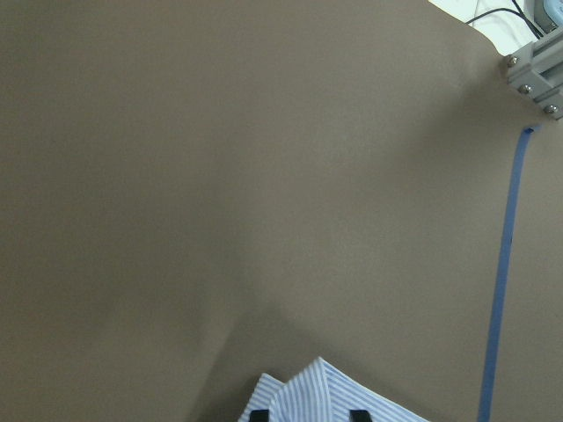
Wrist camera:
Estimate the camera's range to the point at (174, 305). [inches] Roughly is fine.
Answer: 8 in
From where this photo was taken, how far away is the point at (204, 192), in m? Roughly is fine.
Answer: 0.22 m
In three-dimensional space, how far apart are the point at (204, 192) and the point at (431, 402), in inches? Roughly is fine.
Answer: 7 in
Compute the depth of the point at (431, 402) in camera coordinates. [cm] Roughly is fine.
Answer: 24 cm
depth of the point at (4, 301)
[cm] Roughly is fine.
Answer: 17 cm
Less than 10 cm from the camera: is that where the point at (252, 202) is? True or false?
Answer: False
